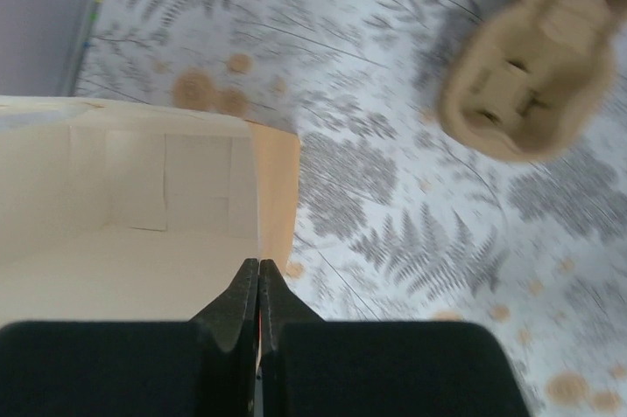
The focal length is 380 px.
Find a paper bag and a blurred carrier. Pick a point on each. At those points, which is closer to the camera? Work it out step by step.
Paper bag: pixel (8, 175), depth ~ 25.6 cm
Blurred carrier: pixel (524, 83), depth ~ 31.4 cm
Comparison: 25.6 < 31.4
Closer to the camera: paper bag
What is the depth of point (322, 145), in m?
0.378
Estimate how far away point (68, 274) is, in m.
0.260
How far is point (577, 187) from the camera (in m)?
0.357
